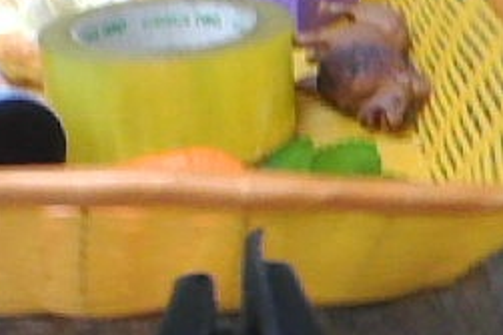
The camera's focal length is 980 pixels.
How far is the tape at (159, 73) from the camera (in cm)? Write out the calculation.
Real size ≈ 10.2 cm
Edges: (46, 81), (292, 75)
Apparent size = √((292 − 46)² + (81 − 75)²) = 246 px
Distance = focal length × real size / apparent size = 980 × 10.2 / 246 = 40.6 cm
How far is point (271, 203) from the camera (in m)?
0.268
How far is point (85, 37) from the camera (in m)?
0.443
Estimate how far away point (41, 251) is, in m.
0.284
